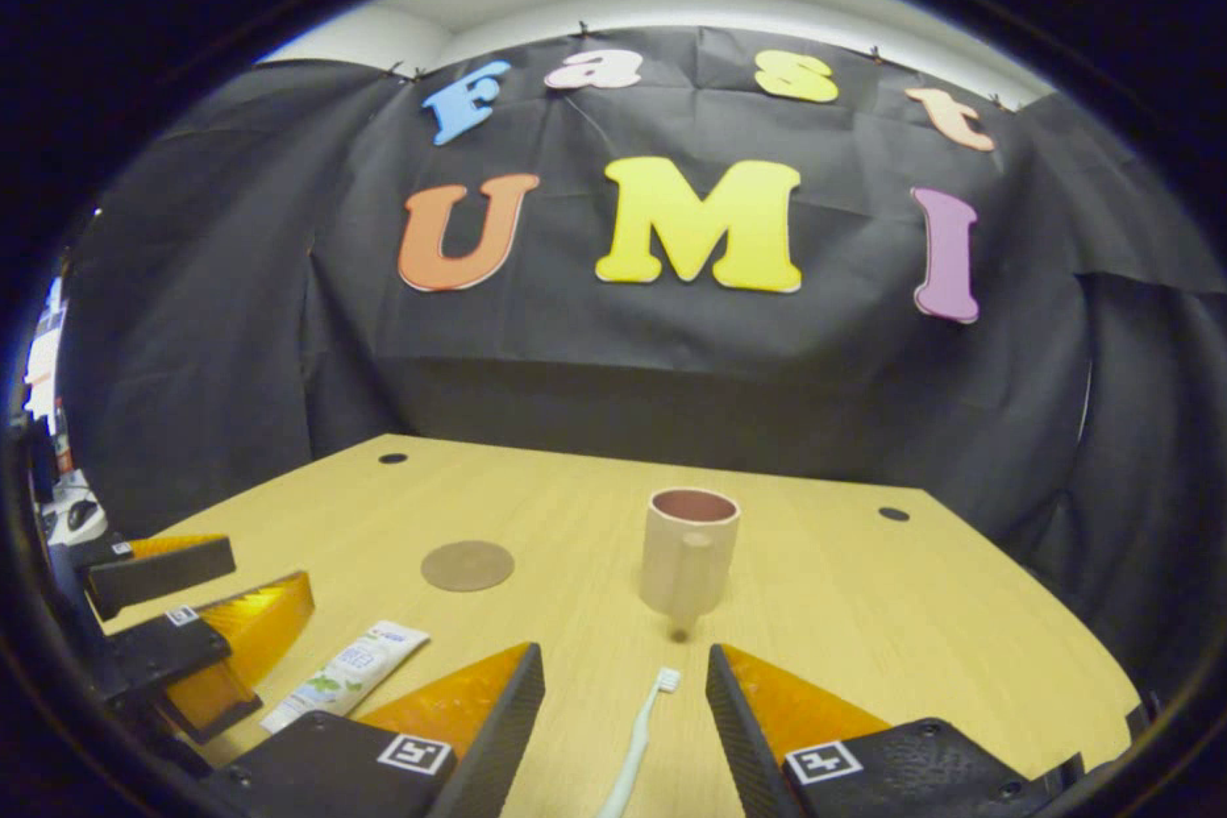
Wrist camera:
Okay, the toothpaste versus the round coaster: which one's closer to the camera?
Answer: toothpaste
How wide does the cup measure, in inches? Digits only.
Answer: 2.6
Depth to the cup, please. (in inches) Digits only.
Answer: 10.4
